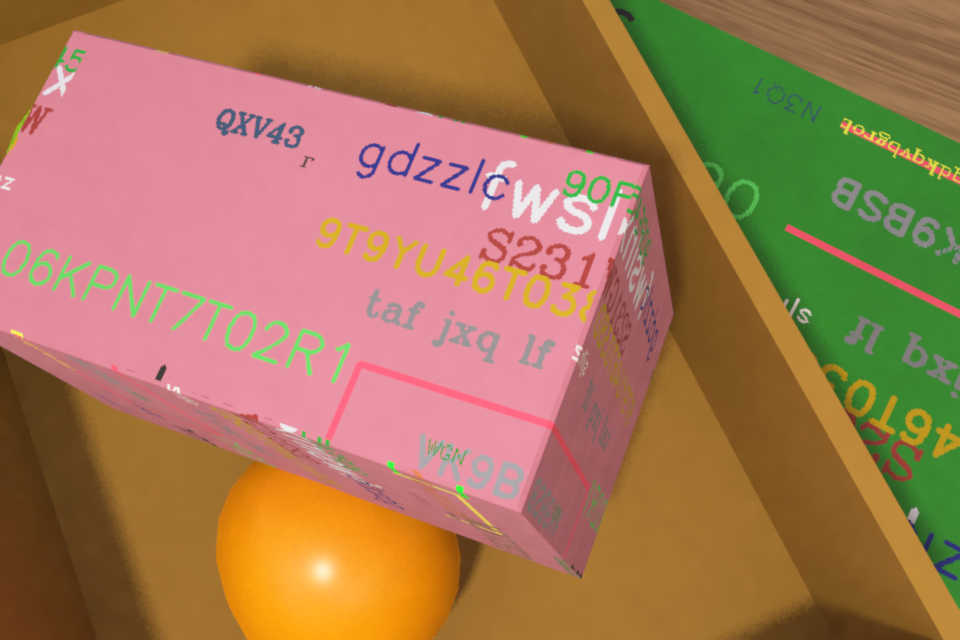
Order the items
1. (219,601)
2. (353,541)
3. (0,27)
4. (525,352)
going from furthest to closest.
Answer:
(0,27)
(219,601)
(353,541)
(525,352)

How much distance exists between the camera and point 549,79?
359 mm

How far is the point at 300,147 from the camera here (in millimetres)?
215

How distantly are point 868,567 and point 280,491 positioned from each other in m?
0.141

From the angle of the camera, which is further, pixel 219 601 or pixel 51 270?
pixel 219 601

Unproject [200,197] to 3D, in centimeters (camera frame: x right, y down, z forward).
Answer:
(-5.3, -2.3, 21.5)

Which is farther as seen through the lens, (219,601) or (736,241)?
(219,601)

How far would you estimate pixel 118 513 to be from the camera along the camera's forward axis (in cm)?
32.7

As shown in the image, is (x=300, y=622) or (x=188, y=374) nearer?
(x=188, y=374)

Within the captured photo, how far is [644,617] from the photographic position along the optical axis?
0.317 meters

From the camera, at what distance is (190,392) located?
0.660ft

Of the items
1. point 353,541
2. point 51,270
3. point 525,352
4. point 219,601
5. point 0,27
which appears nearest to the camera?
point 525,352

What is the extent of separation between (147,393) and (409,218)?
2.55 inches

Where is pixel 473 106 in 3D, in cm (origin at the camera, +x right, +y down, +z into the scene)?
(-0.2, -7.0, 37.1)

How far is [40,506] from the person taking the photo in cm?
31.5

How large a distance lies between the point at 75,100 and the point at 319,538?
109mm

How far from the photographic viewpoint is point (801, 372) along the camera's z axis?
0.870 feet

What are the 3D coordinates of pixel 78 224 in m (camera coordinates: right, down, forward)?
(-0.078, -0.018, 0.219)

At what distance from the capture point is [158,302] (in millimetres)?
209

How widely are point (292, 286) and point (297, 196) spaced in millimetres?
18

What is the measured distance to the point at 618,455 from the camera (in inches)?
9.79

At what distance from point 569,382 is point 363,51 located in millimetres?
222

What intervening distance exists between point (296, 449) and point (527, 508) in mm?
54
